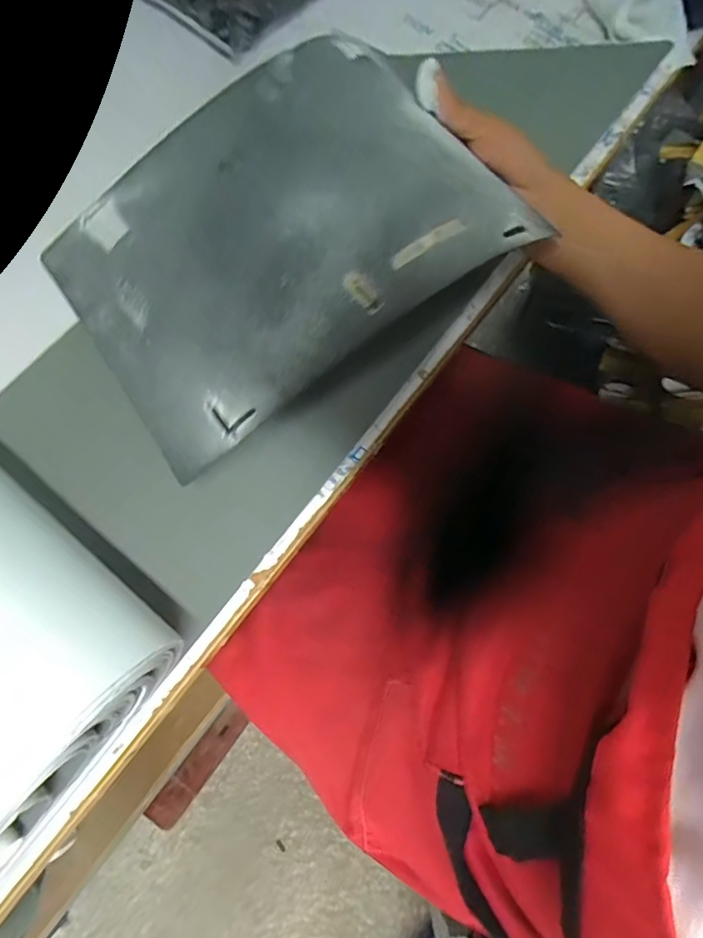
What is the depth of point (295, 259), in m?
0.314
